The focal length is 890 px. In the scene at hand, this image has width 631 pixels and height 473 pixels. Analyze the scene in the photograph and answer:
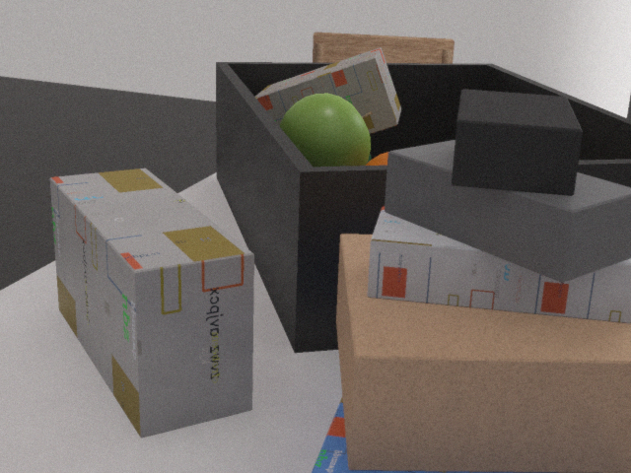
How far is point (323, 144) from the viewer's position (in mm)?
703

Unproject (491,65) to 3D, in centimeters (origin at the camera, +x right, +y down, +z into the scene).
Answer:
(18.9, -18.4, 94.5)

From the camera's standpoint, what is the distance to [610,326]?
0.375m

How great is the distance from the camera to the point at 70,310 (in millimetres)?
581

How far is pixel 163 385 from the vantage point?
18.32 inches

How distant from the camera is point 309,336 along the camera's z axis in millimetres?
564

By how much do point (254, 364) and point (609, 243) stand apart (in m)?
0.260

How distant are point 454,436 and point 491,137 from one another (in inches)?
4.76

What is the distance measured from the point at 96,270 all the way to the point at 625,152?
427 mm

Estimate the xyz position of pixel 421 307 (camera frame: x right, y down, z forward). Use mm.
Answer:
(46, 31, 387)

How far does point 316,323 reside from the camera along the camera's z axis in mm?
562

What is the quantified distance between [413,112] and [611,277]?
0.593 m

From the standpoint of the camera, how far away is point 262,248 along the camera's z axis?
26.23 inches

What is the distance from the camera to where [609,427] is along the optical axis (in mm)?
355

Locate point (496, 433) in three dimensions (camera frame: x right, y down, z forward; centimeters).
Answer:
(7.3, 8.0, 35.5)

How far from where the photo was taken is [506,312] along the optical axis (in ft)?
1.262

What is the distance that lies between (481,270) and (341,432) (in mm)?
94
